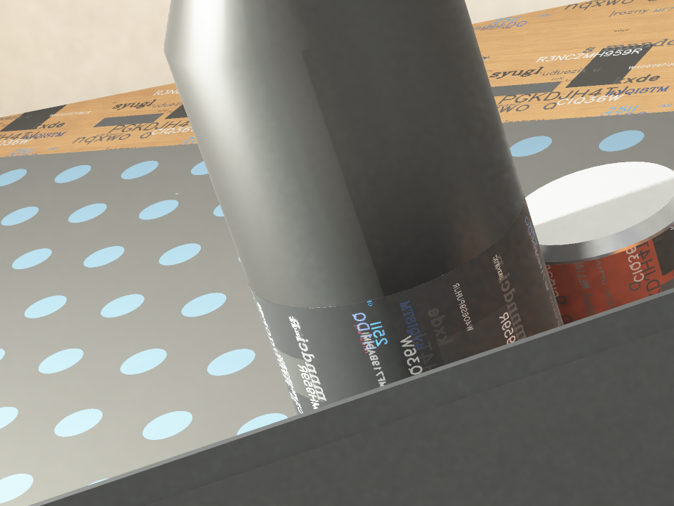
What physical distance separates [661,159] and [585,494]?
1.782 ft

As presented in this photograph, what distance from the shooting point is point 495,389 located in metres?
0.51

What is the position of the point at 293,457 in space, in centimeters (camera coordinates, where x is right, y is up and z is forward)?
(-1.0, -4.9, 51.5)

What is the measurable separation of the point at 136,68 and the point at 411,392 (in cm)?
321.0

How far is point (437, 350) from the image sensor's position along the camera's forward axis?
24.61 inches

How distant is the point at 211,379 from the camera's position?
972 mm

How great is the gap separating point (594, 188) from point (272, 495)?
24.5 cm

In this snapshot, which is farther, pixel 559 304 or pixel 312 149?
pixel 559 304

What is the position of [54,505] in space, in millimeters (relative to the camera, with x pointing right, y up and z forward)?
(-68, -61, 517)

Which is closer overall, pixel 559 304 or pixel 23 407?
pixel 559 304

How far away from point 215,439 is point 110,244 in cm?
26.7

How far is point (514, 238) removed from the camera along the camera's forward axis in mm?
634

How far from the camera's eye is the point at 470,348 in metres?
0.63

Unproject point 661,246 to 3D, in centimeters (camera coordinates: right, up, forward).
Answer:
(10.4, 0.2, 68.9)

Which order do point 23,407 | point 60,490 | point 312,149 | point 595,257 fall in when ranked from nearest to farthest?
point 312,149 → point 595,257 → point 60,490 → point 23,407

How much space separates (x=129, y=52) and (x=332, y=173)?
311.0 centimetres

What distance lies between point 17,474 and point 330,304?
362 millimetres

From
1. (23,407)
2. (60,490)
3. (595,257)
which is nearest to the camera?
(595,257)

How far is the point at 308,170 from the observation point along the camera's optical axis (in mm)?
603

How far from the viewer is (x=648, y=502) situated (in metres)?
0.51

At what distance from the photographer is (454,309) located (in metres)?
0.62

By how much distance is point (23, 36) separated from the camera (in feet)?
12.21

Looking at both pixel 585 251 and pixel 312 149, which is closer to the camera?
pixel 312 149
